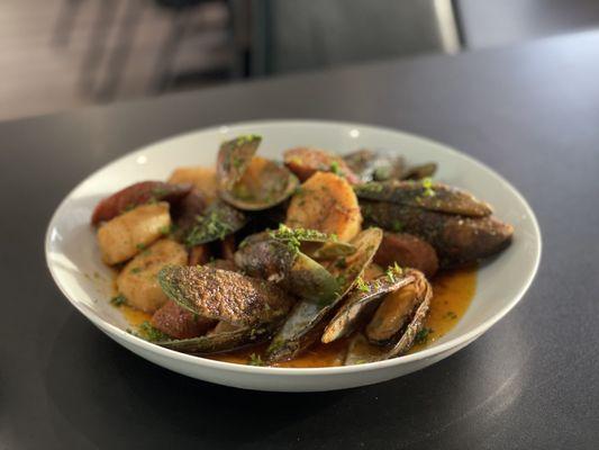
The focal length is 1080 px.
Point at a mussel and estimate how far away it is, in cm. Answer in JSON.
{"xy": [443, 231], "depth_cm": 60.1}
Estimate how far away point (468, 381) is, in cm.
54.1
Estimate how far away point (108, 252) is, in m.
0.615
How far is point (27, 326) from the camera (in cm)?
59.3
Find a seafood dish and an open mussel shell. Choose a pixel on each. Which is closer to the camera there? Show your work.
Seafood dish: at (293, 253), depth ≈ 54.7 cm
Open mussel shell: at (425, 197), depth ≈ 60.6 cm
Compare the depths: 54.7 < 60.6
Closer to the camera: seafood dish
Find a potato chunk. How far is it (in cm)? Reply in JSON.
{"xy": [133, 232], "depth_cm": 61.2}
